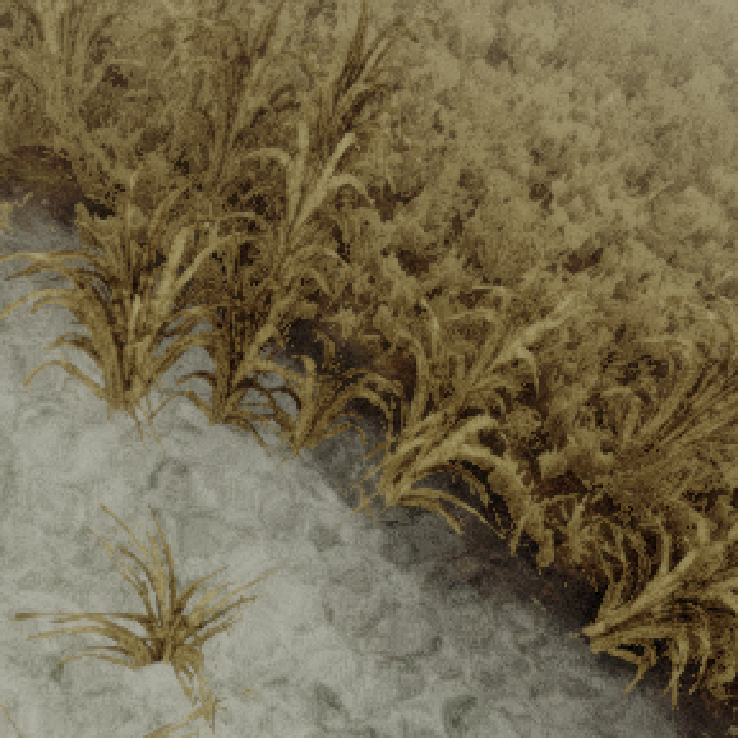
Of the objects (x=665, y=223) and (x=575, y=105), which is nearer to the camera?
(x=665, y=223)

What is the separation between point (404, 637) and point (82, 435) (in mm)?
1999

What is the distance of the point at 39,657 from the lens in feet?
13.3

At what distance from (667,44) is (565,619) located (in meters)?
6.00

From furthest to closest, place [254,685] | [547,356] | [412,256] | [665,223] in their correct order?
[665,223]
[412,256]
[547,356]
[254,685]

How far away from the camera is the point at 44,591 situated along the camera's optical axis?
13.8 feet

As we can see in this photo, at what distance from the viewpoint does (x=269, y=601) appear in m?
4.41

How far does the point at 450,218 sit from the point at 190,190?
195cm

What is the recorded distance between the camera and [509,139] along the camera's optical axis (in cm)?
627

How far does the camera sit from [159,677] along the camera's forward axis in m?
4.14

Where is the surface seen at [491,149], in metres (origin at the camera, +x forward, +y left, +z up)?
(6.42, -1.01, 1.81)

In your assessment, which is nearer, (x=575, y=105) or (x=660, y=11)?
(x=575, y=105)

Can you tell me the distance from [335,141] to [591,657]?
3.17 meters

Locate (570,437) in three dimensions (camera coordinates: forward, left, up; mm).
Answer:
(4832, -1202, -378)

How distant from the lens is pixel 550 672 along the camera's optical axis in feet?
14.9

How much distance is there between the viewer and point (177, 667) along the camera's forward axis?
12.2 feet

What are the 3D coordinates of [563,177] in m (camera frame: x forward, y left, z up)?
(6.28, -1.56, 1.55)

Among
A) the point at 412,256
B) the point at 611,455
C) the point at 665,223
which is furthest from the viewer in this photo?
the point at 665,223

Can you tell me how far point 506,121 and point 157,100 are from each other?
265 cm

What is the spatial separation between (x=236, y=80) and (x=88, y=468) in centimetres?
230

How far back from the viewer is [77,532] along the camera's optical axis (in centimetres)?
434

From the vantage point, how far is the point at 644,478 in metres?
4.87

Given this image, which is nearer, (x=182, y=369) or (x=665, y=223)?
(x=182, y=369)
